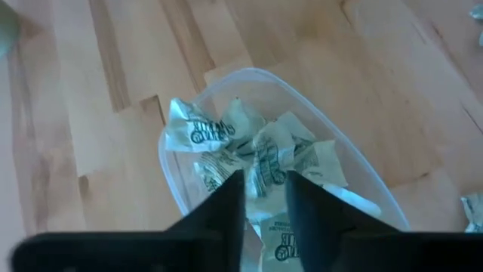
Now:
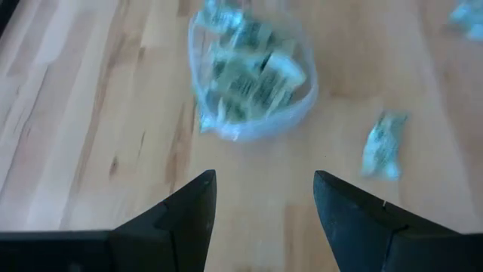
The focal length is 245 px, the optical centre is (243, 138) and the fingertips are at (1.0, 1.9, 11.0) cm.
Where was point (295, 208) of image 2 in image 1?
out of view
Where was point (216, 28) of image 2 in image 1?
[203, 145]
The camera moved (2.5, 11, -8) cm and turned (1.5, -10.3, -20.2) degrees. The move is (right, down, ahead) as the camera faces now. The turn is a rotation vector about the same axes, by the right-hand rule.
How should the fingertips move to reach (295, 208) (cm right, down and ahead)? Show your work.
Same point in image 1: out of view, so can't triangulate
Estimated depth ≈ 19.5 cm
Right of the camera = (x - centre x) · depth / focal length = (295 - 243) · 19.5 / 245 = 4.1 cm
Down from the camera = (y - centre y) · depth / focal length = (208 - 138) · 19.5 / 245 = 5.6 cm
Offset = (right, down, depth) - fingertips = (4.1, 5.6, 19.5) - (1.0, 1.9, 11.0) = (3.1, 3.7, 8.5) cm
If I closed now, would that point be between the fingertips? no
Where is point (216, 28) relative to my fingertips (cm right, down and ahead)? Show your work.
Same point in image 1: (203, 145)
Lens distortion: small
Without the rotation = (203, 145) rotated by (-1.5, 10.3, 20.2) degrees = (245, 145)
Shift in y = 145 - 28 = 117 px
Pixels from centre = 145 - 138 = 7 px
Depth = (focal length · move down - pixels from centre · move ahead) / shift = (245 · 11 - 7 · (-8)) / 117 = (2695 - (-56)) / 117 = 2751 / 117 = 23.5 cm
Right of the camera = (x - centre x) · depth / focal length = (216 - 243) · 23.5 / 245 = -2.6 cm
Down from the camera = (y - centre y) · depth / focal length = (28 - 138) · 23.5 / 245 = -10.6 cm
Offset = (right, down, depth) - fingertips = (-2.6, -10.6, 23.5) - (1.0, 1.9, 11.0) = (-3.6, -12.5, 12.5) cm
If I closed now, would that point be between the fingertips? no
